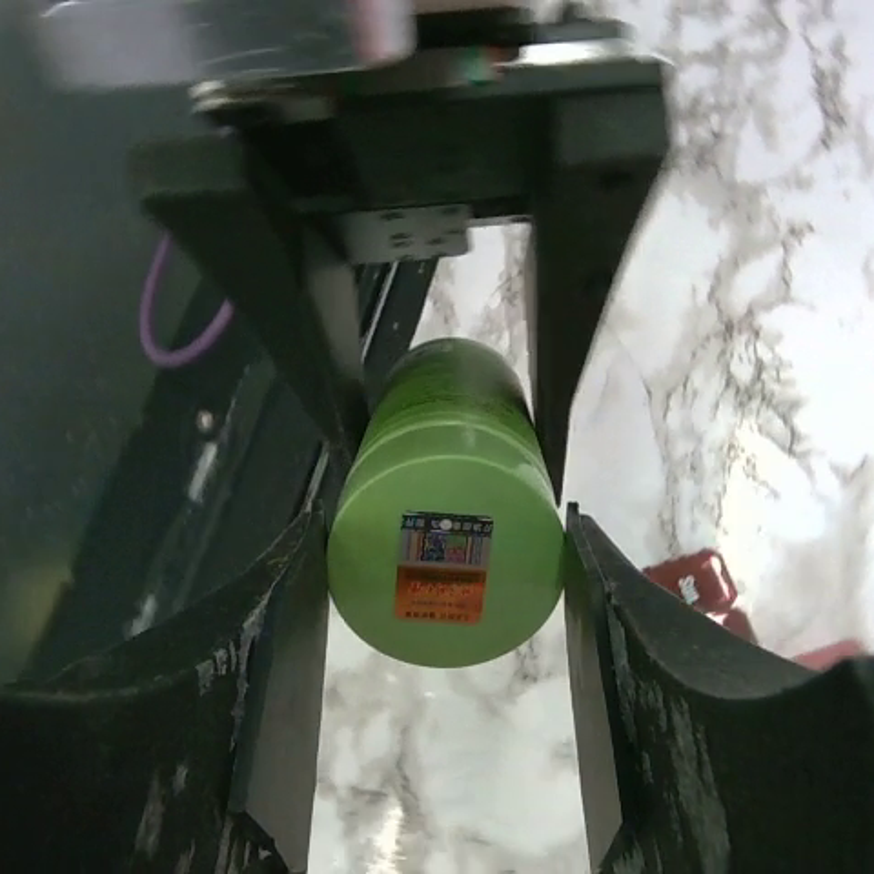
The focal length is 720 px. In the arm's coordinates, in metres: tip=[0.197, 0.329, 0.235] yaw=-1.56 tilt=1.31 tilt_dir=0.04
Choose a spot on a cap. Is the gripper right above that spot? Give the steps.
Cap: pixel (445, 547)
Going straight down, the gripper lands at: (450, 535)
Gap right in the picture: about 0.000 m
Gap up in the picture: about -0.004 m
Picture right, in the arm's axes = (cos(yaw), sin(yaw)) = (cos(-1.56), sin(-1.56)) = (0.011, -1.000)
Picture up, in the arm's axes = (-sin(yaw), cos(yaw)) = (1.000, 0.011)
Move = gap right * picture right + gap up * picture up = 0.000 * (0.011, -1.000) + (-0.004) * (1.000, 0.011) = (-0.004, 0.000) m
Goal = tip + move = (0.197, 0.329) + (-0.004, 0.000) = (0.193, 0.329) m
Distance to move = sqrt((-0.004)^2 + 0.000^2) = 0.004 m
Lined up (within 0.02 m)? 0.004 < 0.02, so yes
